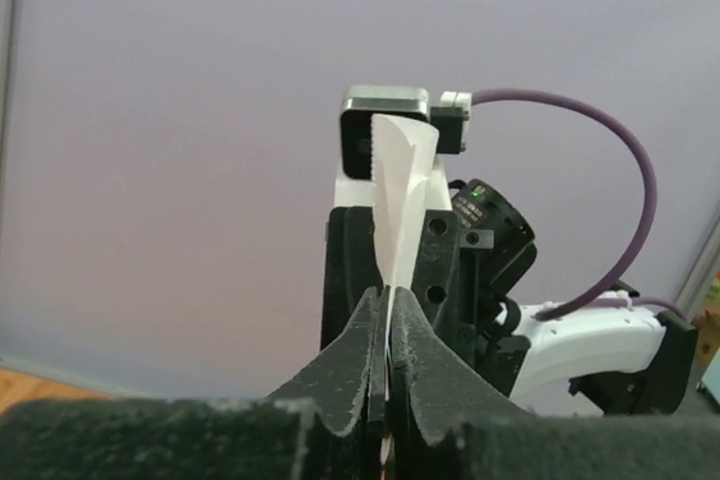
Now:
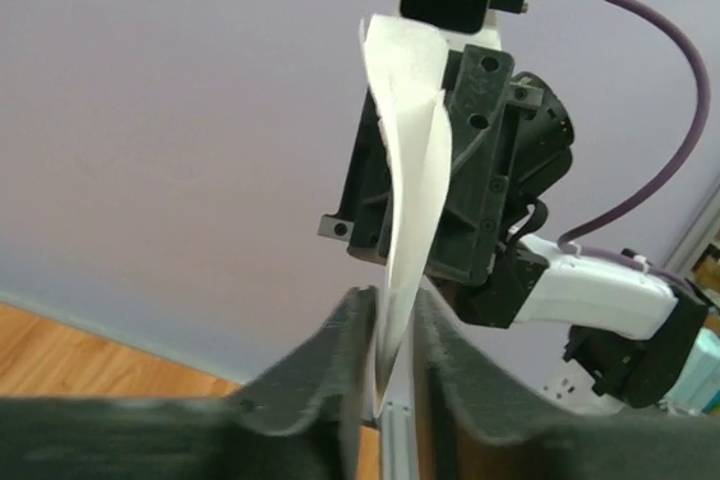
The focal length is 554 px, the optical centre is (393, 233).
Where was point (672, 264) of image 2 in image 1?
[692, 280]
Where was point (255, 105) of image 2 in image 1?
[270, 174]
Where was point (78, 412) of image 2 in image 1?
on the gripper
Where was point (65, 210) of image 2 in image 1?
[106, 288]
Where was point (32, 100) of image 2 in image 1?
[70, 192]
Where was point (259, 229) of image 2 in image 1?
[285, 289]
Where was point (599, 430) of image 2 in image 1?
on the gripper
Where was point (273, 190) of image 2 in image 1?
[294, 252]
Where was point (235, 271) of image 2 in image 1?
[266, 331]
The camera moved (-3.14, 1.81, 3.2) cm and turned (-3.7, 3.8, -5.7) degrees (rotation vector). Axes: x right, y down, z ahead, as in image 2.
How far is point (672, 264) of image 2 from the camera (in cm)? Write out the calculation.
Same point in image 1: (692, 280)
Lens distortion: small
Corrected for the turn = (692, 280) rotated by (3.7, -3.8, 5.7) degrees = (641, 270)
Parallax in x = 641 - 672 = -31 px
Pixels from centre = 641 - 393 = 248 px
Depth = (focal length × move right - pixels from centre × move ahead) / parallax = (554 × (-3.14) - 248 × 3.2) / (-31) = (-1739.56 - 793.6) / (-31) = -2533.16 / (-31) = 81.7 cm
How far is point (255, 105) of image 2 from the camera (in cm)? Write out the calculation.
Same point in image 1: (270, 174)
Lens distortion: small
Corrected for the turn = (270, 174) rotated by (3.7, -3.8, 5.7) degrees = (238, 122)
Parallax in x = 238 - 255 = -17 px
Pixels from centre = 238 - 393 = -155 px
Depth = (focal length × move right - pixels from centre × move ahead) / parallax = (554 × (-3.14) - (-155) × 3.2) / (-17) = (-1739.56 - (-496)) / (-17) = -1243.56 / (-17) = 73.2 cm
